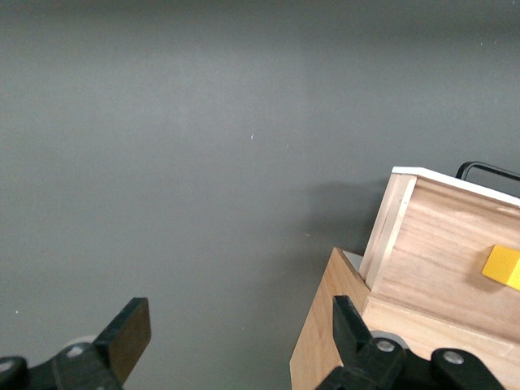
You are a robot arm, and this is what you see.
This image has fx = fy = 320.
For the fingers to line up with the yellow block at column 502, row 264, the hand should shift 34.5 centimeters to the right.
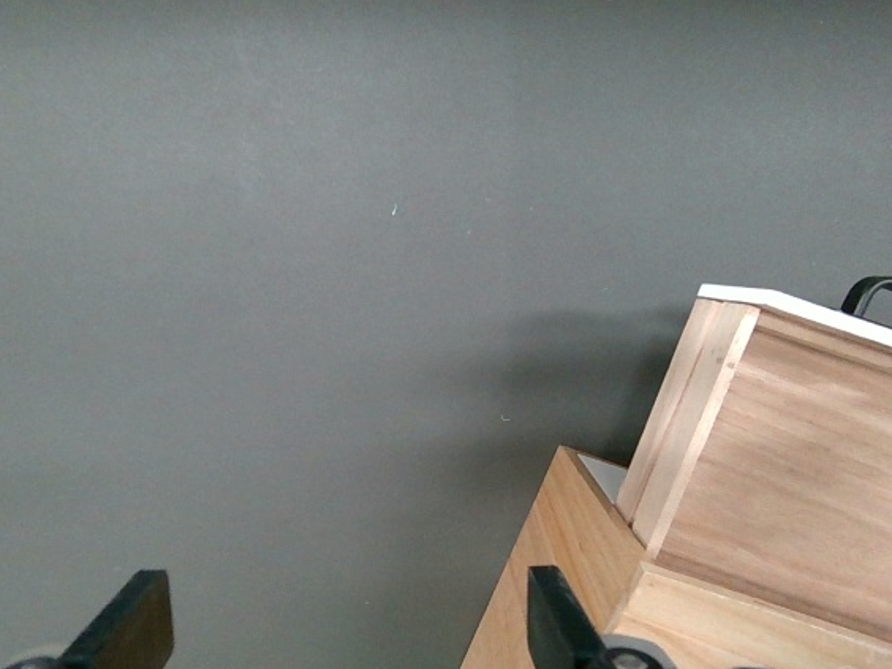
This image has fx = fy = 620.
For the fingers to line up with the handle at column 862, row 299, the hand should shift 29.7 centimeters to the right.
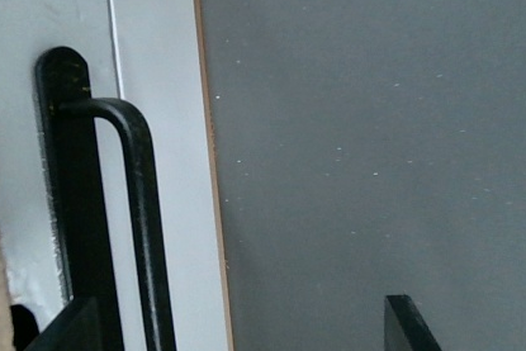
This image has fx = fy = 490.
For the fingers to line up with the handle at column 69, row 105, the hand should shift 7.0 centimeters to the left.
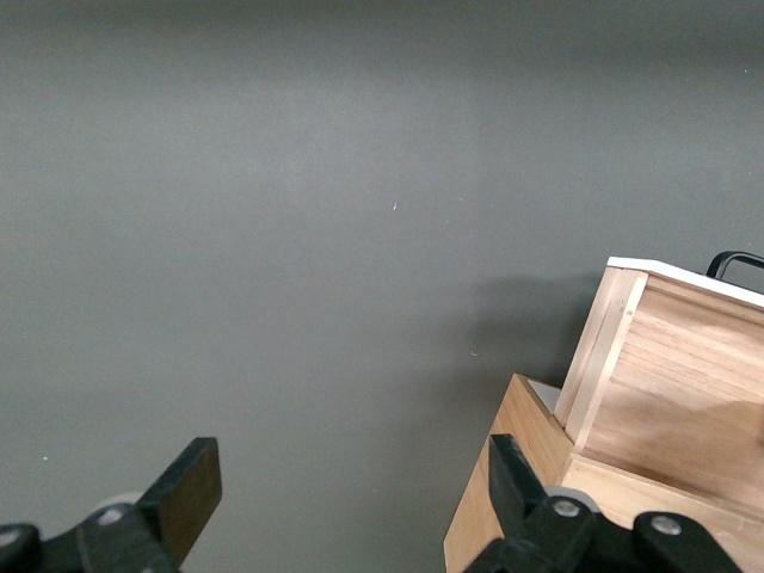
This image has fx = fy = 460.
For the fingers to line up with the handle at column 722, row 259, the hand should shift 30.4 centimeters to the right.
